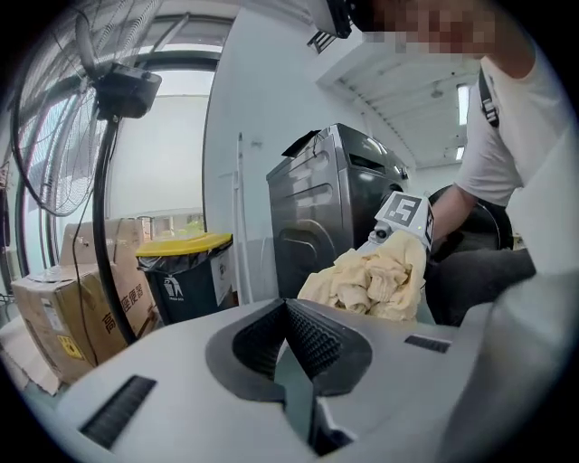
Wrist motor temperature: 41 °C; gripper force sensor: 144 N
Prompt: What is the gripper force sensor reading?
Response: 144 N

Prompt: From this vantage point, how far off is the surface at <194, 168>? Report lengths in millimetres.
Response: 899 mm.

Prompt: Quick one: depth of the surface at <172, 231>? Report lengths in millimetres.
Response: 847 mm.

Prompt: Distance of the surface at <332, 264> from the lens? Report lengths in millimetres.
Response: 378 mm.

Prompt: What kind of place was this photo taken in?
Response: It looks like an indoor room with white walls, large windows and a laundry appliance.

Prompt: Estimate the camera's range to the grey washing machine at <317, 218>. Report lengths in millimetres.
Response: 412 mm.

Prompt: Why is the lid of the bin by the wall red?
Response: It isn't red; the lid is yellow.

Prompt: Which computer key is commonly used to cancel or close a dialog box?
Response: The Escape key

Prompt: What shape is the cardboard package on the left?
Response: It is box-shaped, with flat rectangular sides.

